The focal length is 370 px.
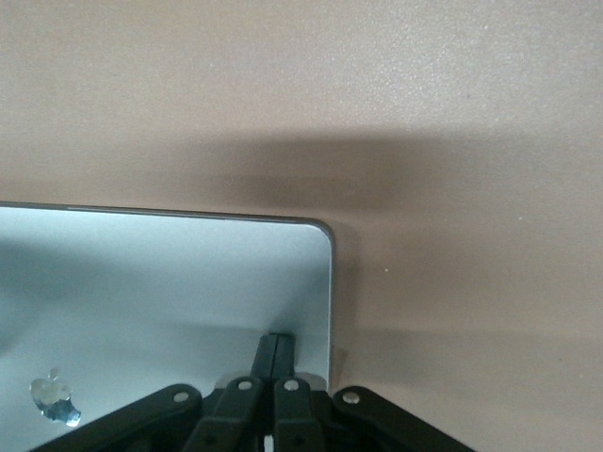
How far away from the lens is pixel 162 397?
0.354 feet

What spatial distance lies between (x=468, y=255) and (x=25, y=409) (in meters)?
0.257

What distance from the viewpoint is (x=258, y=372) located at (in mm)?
129

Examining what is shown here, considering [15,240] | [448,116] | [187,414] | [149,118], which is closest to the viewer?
[187,414]

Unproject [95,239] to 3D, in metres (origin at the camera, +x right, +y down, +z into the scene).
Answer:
(-0.097, 0.006, 0.170)

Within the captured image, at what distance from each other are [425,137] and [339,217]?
45 mm

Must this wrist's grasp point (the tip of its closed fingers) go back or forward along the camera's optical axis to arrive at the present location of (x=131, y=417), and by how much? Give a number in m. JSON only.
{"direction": "back", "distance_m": 0.065}

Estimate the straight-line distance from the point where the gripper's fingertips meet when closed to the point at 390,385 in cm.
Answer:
5.3

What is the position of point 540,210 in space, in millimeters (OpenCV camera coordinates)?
(88, -6, 135)

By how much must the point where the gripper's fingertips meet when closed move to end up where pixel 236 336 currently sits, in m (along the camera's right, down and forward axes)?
(-0.020, -0.010, 0.003)

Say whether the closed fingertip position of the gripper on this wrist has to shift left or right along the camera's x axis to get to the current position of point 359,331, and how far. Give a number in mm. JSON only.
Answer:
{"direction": "right", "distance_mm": 36}

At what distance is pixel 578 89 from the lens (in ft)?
0.401

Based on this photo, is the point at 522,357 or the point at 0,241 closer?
the point at 522,357

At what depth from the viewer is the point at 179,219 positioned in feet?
0.518

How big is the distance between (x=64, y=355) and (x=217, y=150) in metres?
0.143

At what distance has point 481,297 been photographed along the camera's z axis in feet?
0.486

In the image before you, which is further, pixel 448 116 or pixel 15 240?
pixel 15 240

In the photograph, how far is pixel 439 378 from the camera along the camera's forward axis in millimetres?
162

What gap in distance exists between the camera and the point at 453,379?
0.161 metres

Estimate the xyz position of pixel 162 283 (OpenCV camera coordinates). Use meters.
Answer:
(-0.065, 0.026, 0.168)

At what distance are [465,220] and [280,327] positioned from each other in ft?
0.292

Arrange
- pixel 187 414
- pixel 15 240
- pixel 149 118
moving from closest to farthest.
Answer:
pixel 187 414 → pixel 149 118 → pixel 15 240

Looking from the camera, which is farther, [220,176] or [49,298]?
[49,298]

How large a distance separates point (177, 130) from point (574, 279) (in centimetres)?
17.0

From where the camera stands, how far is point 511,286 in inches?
5.69

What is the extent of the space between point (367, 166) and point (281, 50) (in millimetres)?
55

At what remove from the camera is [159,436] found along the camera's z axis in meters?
0.099
